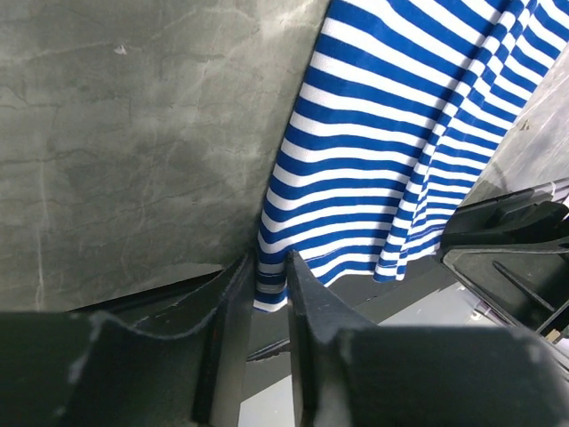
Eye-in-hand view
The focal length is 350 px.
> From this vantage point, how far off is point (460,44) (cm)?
That's 13.7 cm.
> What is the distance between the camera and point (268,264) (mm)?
Looks like 147 mm.
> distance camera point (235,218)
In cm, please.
About 13.1 cm.
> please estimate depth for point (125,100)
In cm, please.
I'd say 8.4 cm.
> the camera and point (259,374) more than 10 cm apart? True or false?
True.
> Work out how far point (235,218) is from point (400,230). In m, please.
Looks like 0.097 m.
